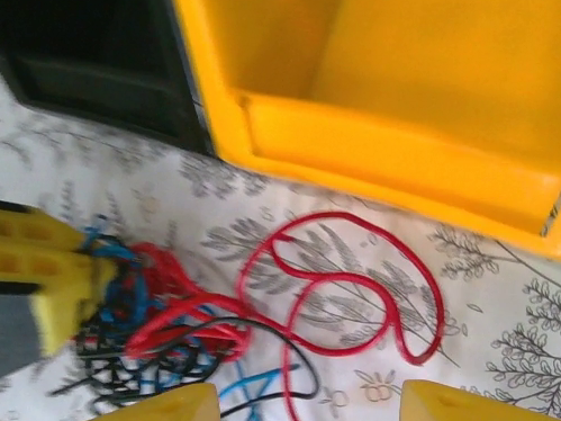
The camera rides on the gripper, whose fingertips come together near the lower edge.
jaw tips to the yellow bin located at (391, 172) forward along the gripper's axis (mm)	50
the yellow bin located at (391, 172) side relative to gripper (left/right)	right
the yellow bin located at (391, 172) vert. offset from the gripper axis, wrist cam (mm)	up 35
